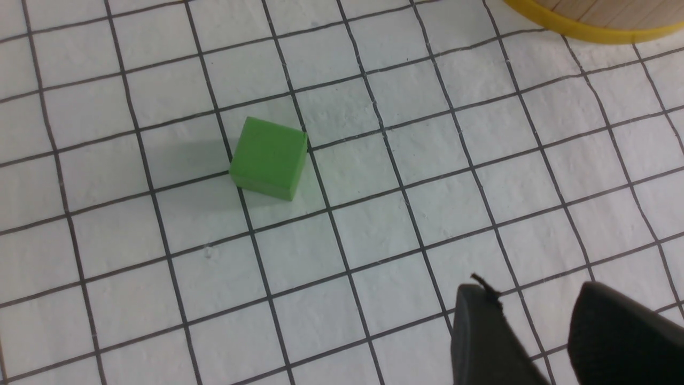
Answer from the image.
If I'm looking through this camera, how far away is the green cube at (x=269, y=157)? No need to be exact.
Looks like 262 mm.
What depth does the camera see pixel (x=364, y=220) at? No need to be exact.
Pixel (x=364, y=220) sits about 297 mm away.
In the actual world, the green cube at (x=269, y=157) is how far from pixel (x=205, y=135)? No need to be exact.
I'd say 60 mm.
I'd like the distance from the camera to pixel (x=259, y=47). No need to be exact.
The camera is 314 mm from pixel (x=259, y=47).
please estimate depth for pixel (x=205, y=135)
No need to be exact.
Estimated at 298 mm.
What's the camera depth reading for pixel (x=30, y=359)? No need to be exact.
I'd estimate 260 mm.
